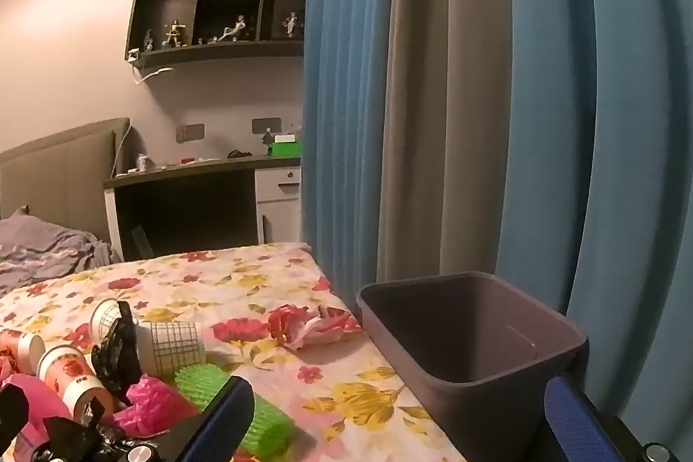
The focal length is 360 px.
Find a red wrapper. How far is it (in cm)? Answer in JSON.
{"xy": [298, 327], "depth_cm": 39.7}
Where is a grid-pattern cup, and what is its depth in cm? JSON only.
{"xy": [167, 346], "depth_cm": 31.3}
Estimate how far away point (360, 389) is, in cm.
35.5
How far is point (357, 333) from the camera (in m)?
0.454
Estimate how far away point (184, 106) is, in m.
1.587
